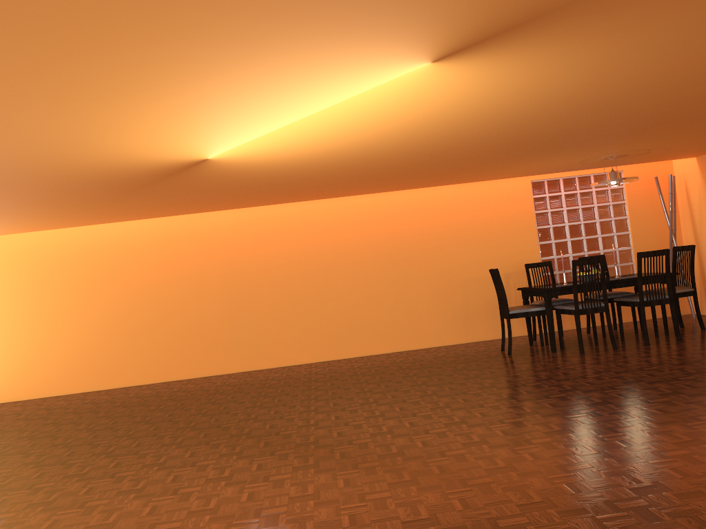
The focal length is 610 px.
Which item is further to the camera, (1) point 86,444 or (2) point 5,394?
(2) point 5,394

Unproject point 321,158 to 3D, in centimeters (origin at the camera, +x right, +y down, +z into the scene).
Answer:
(-21, -72, 415)

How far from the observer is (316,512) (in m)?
2.37

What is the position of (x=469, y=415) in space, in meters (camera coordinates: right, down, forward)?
(0.69, 0.88, 3.59)

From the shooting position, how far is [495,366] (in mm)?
5115

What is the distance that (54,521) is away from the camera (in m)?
2.63

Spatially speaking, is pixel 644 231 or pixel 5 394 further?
pixel 644 231

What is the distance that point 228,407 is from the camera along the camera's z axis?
4716 millimetres

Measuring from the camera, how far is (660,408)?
127 inches

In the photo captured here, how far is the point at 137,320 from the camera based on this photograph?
6.57m

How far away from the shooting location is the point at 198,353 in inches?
260

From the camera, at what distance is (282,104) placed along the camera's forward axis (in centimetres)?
280

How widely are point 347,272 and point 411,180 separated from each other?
4.84ft

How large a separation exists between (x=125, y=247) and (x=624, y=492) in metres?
5.65

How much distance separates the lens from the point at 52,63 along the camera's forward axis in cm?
203

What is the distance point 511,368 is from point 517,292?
208 cm

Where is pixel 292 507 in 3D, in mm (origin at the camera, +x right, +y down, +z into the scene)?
(-242, 976, 2448)

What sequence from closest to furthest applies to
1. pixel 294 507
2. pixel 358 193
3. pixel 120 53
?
pixel 120 53 → pixel 294 507 → pixel 358 193

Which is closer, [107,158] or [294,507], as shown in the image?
[294,507]

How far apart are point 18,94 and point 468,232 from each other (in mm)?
5210

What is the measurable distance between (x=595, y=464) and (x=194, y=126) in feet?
7.79

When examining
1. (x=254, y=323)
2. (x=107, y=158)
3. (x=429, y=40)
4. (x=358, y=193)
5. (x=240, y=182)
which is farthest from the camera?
(x=254, y=323)

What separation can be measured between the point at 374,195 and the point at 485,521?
494 cm
